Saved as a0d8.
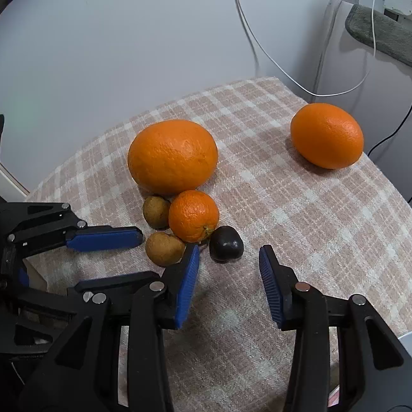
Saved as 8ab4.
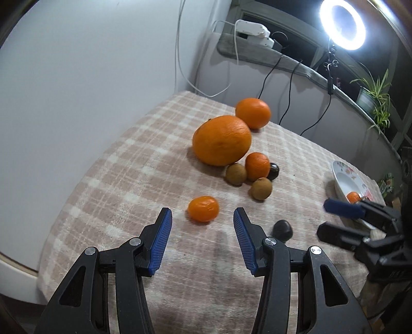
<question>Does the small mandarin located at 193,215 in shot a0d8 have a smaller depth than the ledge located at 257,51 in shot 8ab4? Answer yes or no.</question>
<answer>Yes.</answer>
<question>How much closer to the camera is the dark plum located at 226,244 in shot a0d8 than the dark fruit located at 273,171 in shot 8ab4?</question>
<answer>0.074 meters.</answer>
